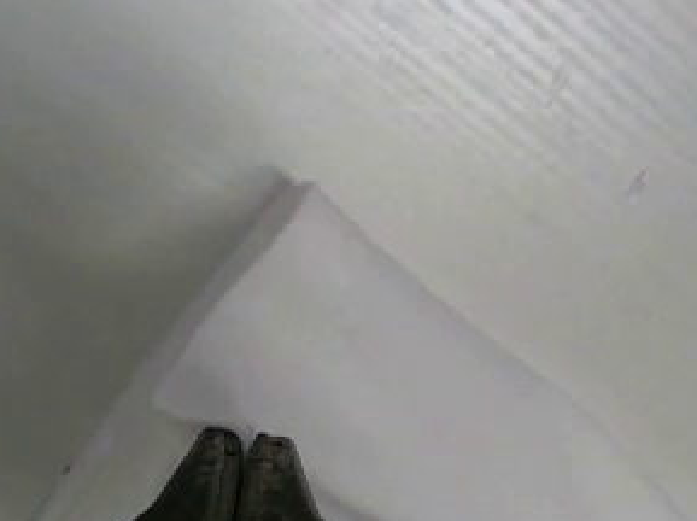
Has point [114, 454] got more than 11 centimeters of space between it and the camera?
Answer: Yes
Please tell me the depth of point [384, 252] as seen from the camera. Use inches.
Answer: Around 8.8 inches
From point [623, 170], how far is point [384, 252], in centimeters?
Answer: Around 5.9 centimeters
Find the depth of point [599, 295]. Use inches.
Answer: Around 9.2 inches
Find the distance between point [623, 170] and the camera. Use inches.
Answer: Around 8.9 inches
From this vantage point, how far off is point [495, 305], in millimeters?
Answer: Around 231 millimeters
